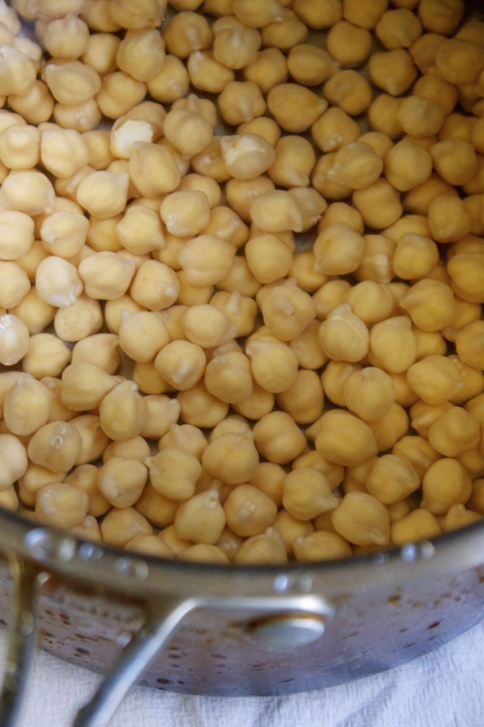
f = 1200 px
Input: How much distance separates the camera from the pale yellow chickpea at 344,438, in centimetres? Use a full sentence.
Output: In camera coordinates, the pale yellow chickpea at 344,438 has a depth of 29.3 centimetres.
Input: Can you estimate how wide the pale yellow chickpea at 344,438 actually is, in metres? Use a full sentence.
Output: For the pale yellow chickpea at 344,438, the width is 0.012 metres.
